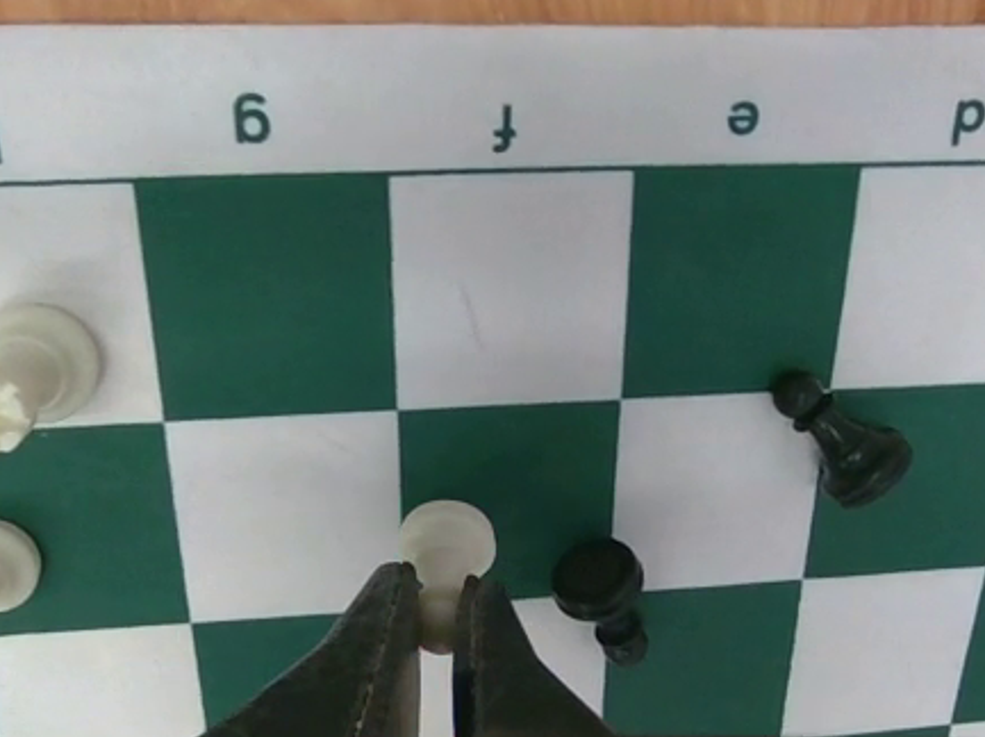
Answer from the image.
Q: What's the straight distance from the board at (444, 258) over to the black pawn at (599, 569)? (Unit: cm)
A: about 5.7 centimetres
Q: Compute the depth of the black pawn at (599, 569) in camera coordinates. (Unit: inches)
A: about 6.5 inches
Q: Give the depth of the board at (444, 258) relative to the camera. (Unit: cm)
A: about 15.0 centimetres
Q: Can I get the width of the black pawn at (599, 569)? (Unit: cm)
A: about 1.3 centimetres
